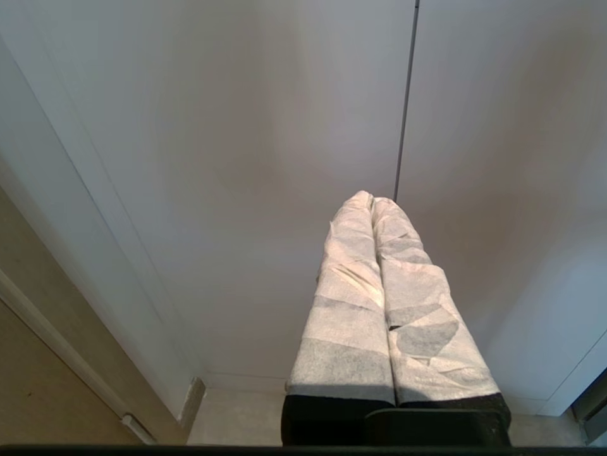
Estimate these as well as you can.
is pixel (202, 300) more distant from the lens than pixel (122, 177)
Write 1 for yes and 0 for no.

1

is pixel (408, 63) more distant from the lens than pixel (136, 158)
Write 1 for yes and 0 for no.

0

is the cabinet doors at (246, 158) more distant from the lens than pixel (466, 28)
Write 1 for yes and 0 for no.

1

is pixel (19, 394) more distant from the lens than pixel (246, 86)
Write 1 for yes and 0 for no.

1

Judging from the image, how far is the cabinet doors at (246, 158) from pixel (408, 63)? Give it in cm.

28 centimeters.

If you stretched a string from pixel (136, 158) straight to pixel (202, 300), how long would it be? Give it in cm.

38 centimeters.

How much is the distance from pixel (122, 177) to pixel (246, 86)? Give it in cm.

30 centimeters.

